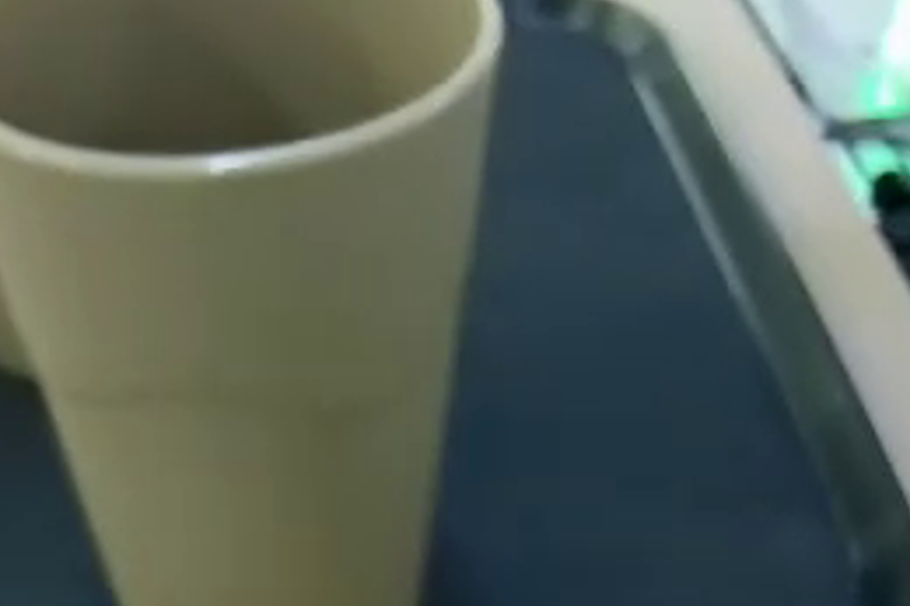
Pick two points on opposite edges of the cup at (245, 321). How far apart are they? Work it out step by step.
Actual size ≈ 7.2 cm
Endpoints: (6, 287), (453, 351)
Size in pixels = √((453 − 6)² + (351 − 287)²) = 452 px
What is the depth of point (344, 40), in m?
0.217
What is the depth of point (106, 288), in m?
0.171
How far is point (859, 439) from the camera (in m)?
0.318
